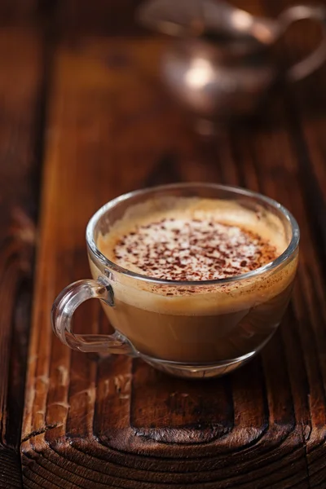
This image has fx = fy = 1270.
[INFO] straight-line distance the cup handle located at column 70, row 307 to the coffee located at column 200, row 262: 6.8 centimeters.
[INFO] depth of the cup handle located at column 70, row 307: 55.7 centimeters.
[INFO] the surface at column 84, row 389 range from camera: 58.7 centimeters.
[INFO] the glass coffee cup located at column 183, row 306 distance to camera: 54.9 centimeters.
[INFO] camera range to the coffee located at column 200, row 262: 58.8 centimeters.
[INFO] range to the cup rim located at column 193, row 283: 54.0 centimeters.
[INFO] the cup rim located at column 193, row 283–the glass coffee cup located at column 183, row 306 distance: 1.4 centimeters.
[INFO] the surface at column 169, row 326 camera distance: 55.7 centimeters.
